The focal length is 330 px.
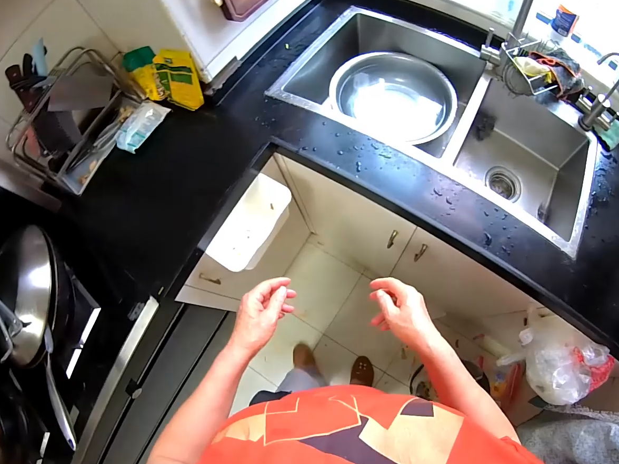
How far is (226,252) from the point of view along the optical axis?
76.3 centimetres

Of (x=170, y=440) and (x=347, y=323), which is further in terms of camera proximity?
(x=347, y=323)

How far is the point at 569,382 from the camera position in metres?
0.439

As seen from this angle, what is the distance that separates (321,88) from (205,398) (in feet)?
2.515

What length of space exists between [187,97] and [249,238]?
38.2 centimetres

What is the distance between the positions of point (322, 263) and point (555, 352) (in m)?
0.945

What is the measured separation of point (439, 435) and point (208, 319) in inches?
27.58

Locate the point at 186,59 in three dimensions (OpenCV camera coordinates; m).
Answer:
(-0.268, -0.380, 0.601)

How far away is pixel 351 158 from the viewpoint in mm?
626

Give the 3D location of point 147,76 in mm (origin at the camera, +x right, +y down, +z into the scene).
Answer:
(-419, -413, 698)

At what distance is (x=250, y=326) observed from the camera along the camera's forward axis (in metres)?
0.432

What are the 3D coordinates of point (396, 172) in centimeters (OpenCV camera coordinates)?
(16.6, -11.6, 60.1)

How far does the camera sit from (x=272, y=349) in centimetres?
131.9

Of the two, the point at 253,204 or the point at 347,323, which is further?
the point at 347,323

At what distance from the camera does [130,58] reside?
2.251ft

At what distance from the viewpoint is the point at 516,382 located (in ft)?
3.509

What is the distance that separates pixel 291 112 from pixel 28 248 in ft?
2.140

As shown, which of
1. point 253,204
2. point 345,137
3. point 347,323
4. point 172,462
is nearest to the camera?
point 172,462

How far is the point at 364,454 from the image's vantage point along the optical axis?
0.240 metres

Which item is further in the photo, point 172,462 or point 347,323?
point 347,323

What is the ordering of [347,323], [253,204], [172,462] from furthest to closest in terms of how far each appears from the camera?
[347,323]
[253,204]
[172,462]

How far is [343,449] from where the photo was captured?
0.247 meters

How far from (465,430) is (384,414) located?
0.277 ft
